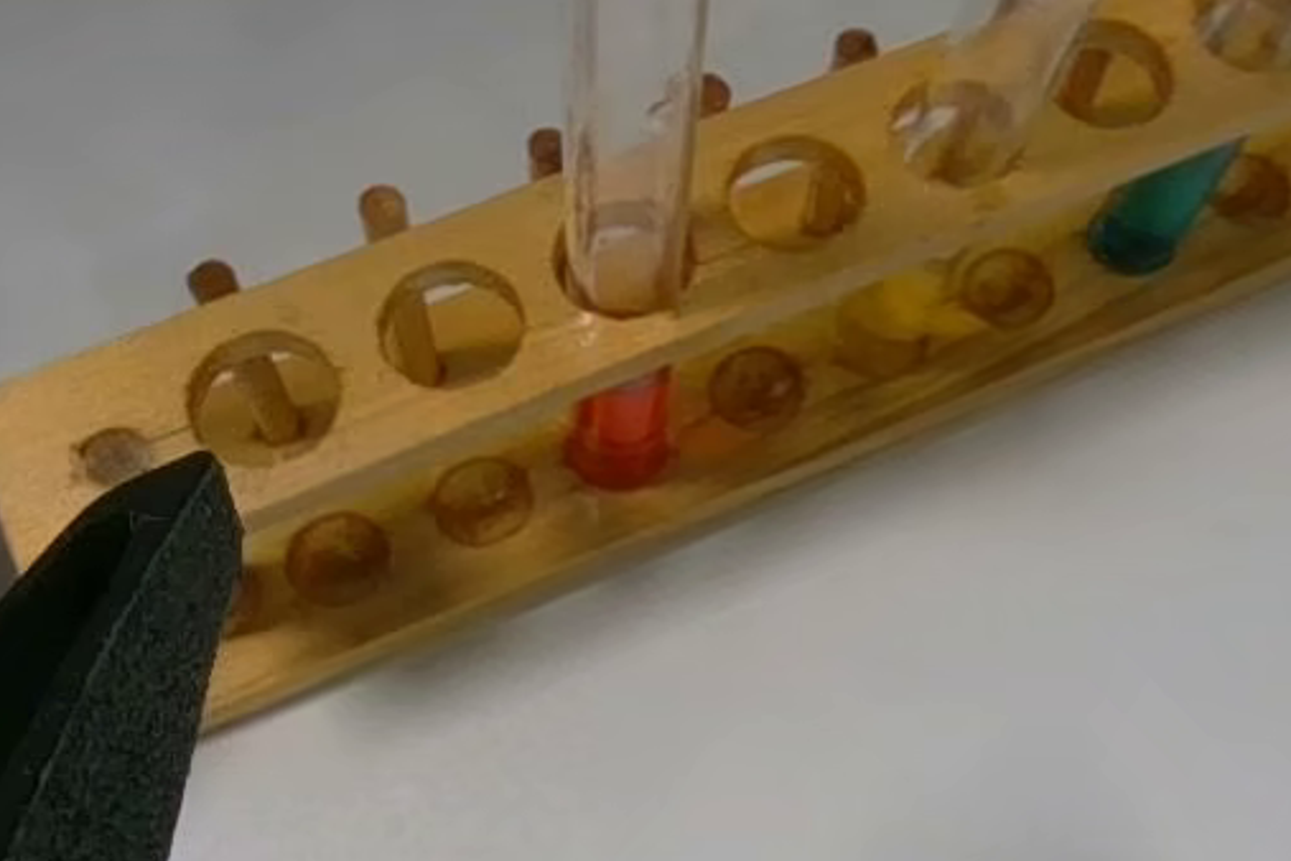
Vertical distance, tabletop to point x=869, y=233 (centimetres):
8.7
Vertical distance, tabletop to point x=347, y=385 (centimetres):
8.8
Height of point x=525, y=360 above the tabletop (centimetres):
8.8
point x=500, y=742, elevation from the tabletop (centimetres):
0.0
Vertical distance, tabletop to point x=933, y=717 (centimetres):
0.0
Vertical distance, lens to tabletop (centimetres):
31.2
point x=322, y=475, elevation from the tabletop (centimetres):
8.8
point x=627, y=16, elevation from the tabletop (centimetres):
15.5
